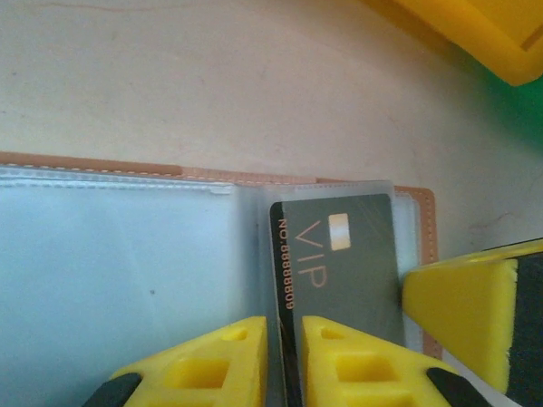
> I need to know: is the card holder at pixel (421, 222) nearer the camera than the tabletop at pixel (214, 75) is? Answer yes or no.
no
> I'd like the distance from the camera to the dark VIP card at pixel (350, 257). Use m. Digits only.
0.113
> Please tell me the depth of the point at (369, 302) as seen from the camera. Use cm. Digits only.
11.6
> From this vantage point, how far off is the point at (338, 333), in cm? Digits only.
8.0
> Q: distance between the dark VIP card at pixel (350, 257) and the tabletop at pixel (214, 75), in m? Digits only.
0.069
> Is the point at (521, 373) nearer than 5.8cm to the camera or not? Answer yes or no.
no
